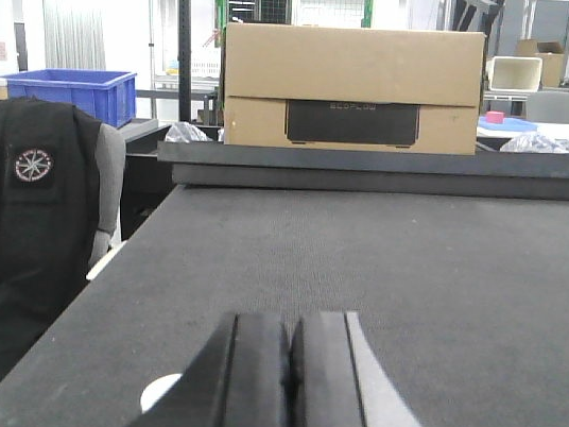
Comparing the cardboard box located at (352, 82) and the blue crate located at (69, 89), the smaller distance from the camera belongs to the cardboard box.
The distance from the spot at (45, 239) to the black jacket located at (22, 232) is four centimetres.
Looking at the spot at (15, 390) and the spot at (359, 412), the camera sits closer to the spot at (359, 412).
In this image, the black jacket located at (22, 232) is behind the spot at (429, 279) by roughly forty-five centimetres.
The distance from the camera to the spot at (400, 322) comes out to fifty centimetres.
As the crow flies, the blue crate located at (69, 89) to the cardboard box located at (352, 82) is ninety-two centimetres.
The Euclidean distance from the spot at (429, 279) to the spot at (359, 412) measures fifty-four centimetres.
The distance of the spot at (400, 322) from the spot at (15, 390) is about thirty-two centimetres.
